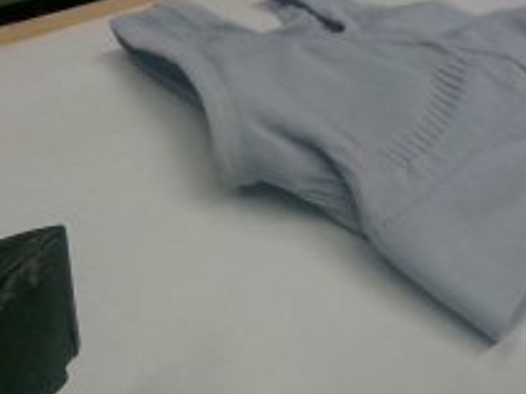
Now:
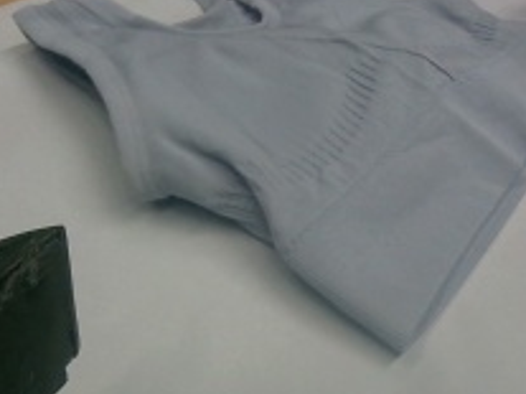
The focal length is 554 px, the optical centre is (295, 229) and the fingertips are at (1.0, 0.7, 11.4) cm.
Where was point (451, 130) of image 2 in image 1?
out of view
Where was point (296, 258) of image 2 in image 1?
[386, 241]
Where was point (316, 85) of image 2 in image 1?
[403, 83]
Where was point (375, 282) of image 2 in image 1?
[467, 270]
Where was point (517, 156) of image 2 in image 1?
out of view
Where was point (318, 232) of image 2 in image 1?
[409, 219]
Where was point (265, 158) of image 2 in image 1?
[354, 147]
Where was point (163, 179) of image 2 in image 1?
[254, 163]
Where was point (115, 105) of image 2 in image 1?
[208, 94]
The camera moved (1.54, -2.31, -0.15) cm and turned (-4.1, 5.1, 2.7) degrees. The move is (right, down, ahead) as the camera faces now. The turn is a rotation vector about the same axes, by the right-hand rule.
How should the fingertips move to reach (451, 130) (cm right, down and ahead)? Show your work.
Same point in image 1: out of view, so can't triangulate
Depth ≈ 27.7 cm
Right of the camera = (x − centre x) × depth / focal length = (451 − 295) × 27.7 / 554 = 7.8 cm
Down from the camera = (y − centre y) × depth / focal length = (130 − 229) × 27.7 / 554 = -4.9 cm
Offset = (right, down, depth) − fingertips = (7.8, -4.9, 27.7) − (1.0, 0.7, 11.4) = (6.8, -5.6, 16.3) cm
Between the fingers? no
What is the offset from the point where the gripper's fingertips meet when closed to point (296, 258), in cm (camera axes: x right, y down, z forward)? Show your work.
Same point in image 1: (386, 241)
Lens distortion: small
With the camera's turn undone = (386, 241) rotated by (4.1, -5.1, -2.7) degrees = (336, 198)
Parallax in y = 198 − 258 = -60 px
Pixels from centre = 198 − 229 = -31 px
Depth = (focal length × move down − pixels from centre × move ahead) / parallax = (554 × (-2.31) − (-31) × (-0.15)) / (-60) = (-1279.74 − 4.65) / (-60) = -1284.39 / (-60) = 21.4 cm
Right of the camera = (x − centre x) × depth / focal length = (296 − 295) × 21.4 / 554 = 0.0 cm
Down from the camera = (y − centre y) × depth / focal length = (258 − 229) × 21.4 / 554 = 1.1 cm
Offset = (right, down, depth) − fingertips = (0.0, 1.1, 21.4) − (1.0, 0.7, 11.4) = (-1.0, 0.4, 10.0) cm
Between the fingers? no
